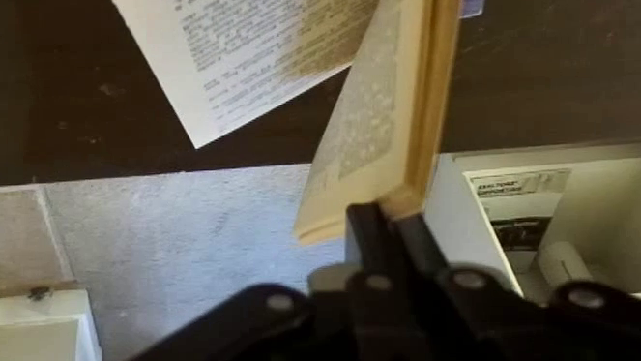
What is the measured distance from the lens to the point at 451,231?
4.131 ft

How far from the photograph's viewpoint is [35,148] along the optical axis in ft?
1.29

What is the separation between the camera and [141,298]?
67.72 inches

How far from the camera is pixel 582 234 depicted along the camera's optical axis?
1.47 meters

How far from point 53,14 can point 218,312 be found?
0.27 meters

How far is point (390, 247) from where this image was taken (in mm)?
146

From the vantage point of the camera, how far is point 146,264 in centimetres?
163.8

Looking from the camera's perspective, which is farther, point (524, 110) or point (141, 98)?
point (524, 110)

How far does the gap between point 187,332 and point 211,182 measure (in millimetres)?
1385

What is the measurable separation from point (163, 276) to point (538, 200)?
2.818 feet

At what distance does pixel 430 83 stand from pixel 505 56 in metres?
0.27

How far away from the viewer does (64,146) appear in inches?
15.55

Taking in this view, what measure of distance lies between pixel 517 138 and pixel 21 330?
1.44 metres

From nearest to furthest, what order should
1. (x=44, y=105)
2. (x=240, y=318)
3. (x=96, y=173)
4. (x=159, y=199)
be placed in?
(x=240, y=318) → (x=44, y=105) → (x=96, y=173) → (x=159, y=199)

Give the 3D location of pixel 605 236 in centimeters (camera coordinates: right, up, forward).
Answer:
(57.1, -11.2, 148.9)

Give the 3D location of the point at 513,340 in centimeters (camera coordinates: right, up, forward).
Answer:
(2.8, -2.3, 10.6)

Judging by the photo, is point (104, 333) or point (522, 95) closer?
point (522, 95)

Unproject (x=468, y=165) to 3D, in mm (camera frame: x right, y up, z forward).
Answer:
(260, 26, 1289)

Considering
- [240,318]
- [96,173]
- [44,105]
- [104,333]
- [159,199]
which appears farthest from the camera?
[104,333]

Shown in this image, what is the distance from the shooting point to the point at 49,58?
35.6 cm

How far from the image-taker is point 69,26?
0.35 meters

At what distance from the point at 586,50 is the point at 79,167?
0.30 meters
